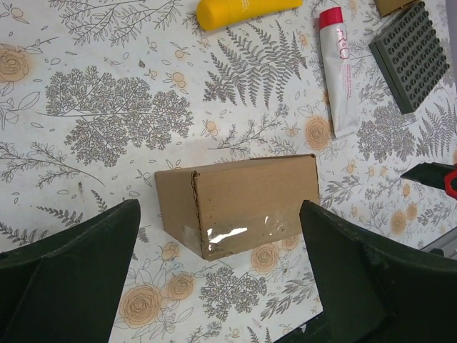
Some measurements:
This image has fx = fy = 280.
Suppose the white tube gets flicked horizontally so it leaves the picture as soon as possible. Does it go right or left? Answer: right
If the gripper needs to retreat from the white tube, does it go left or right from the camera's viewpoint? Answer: left
